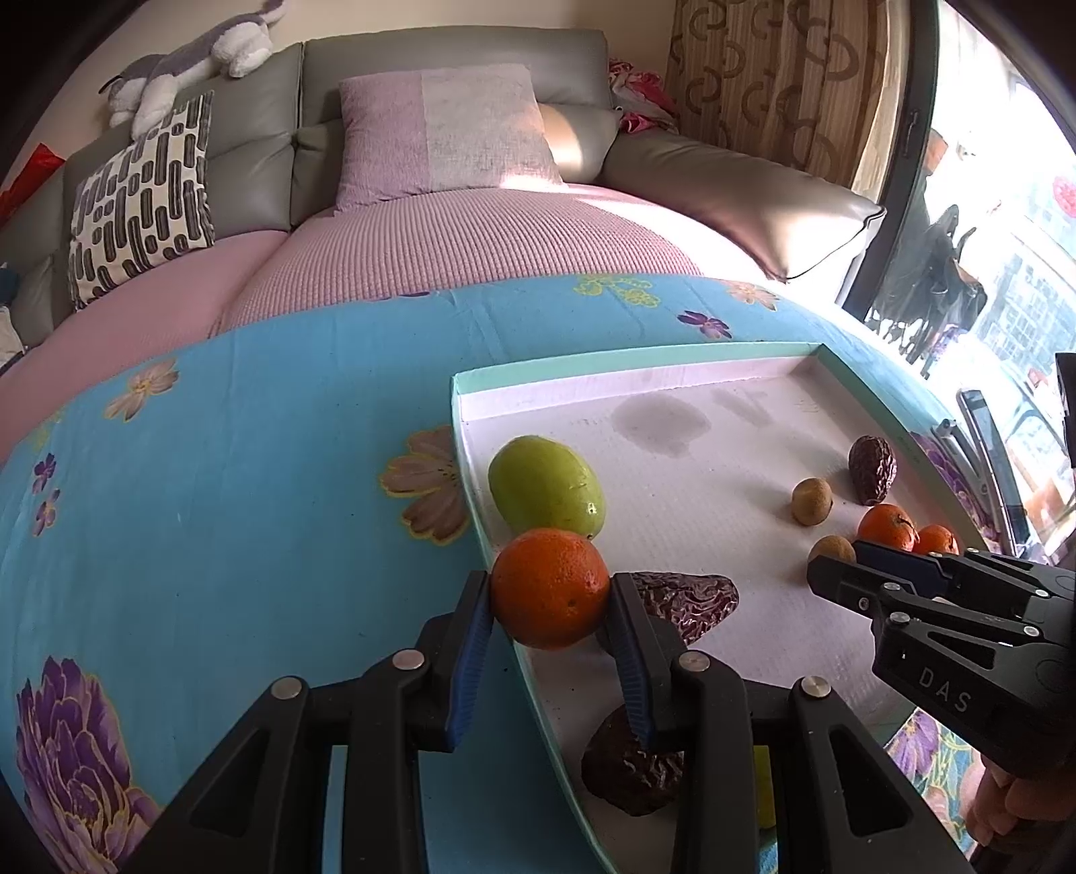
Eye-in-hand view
- Depth-wise, which is further back, the blue cloth at x=203, y=532 or the orange at x=551, y=577?
- The blue cloth
- How wide is the orange at x=551, y=577, for grasping purposes?
- 3.2 cm
